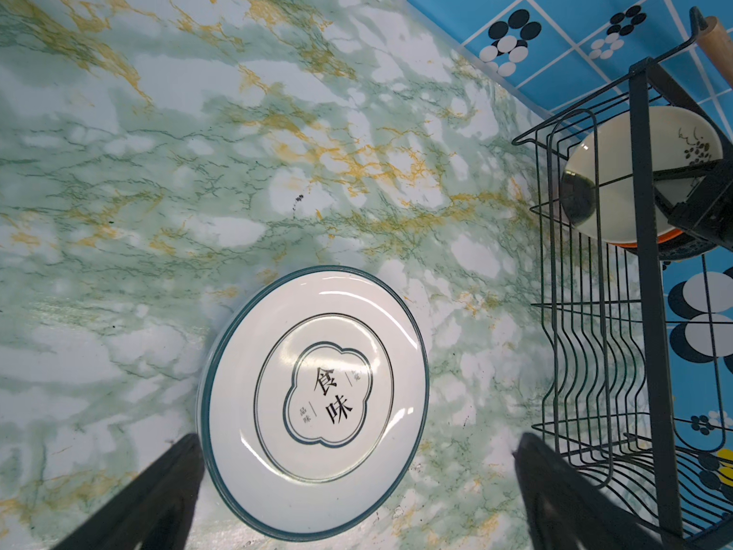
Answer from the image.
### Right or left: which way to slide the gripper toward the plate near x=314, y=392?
left

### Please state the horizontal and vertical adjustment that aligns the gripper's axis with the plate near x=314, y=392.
3.0 centimeters to the left and 10.2 centimeters down

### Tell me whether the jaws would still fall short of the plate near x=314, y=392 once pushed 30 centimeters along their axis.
no

